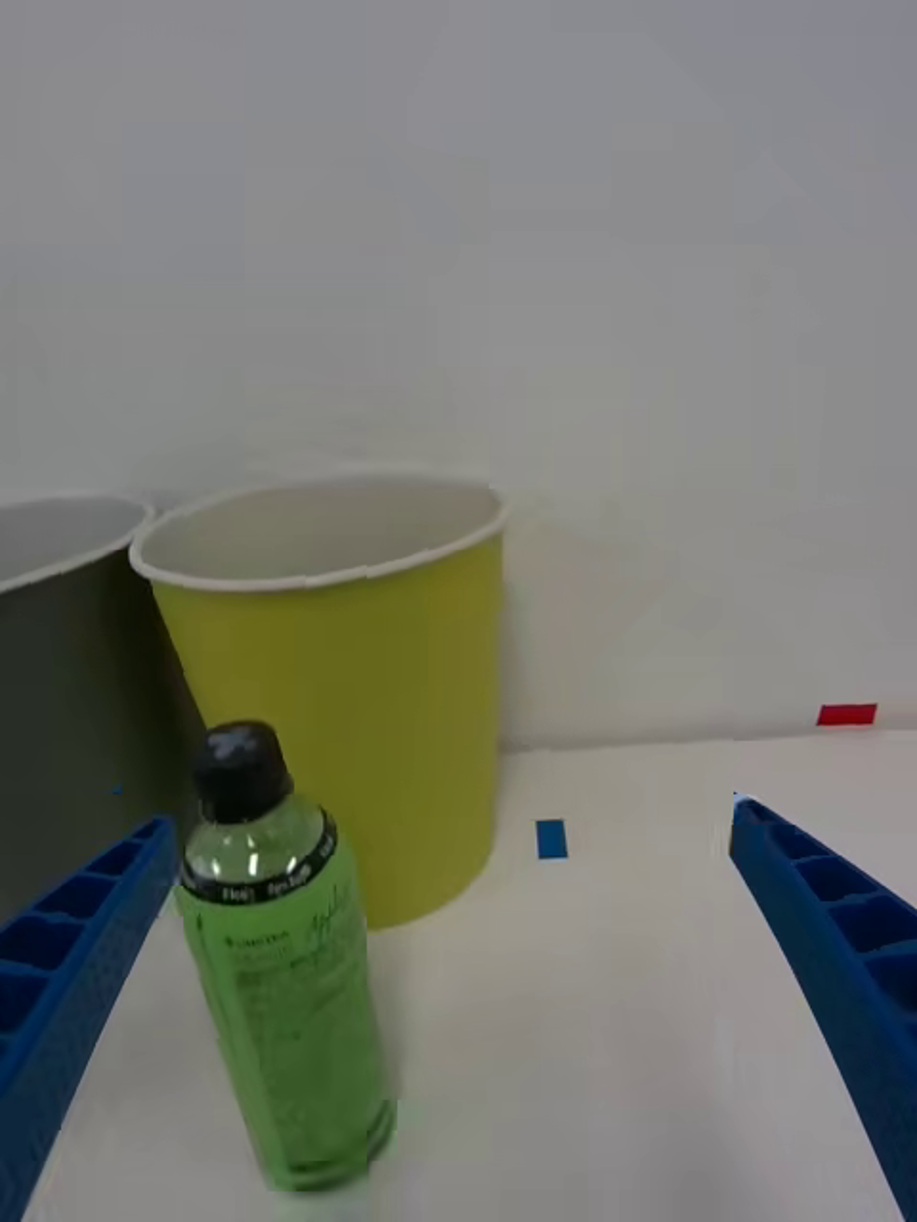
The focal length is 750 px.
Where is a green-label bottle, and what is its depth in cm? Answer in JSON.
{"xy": [287, 993], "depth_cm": 25.8}
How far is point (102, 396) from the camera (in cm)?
48.3
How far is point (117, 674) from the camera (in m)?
0.424
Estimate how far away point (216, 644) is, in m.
0.350
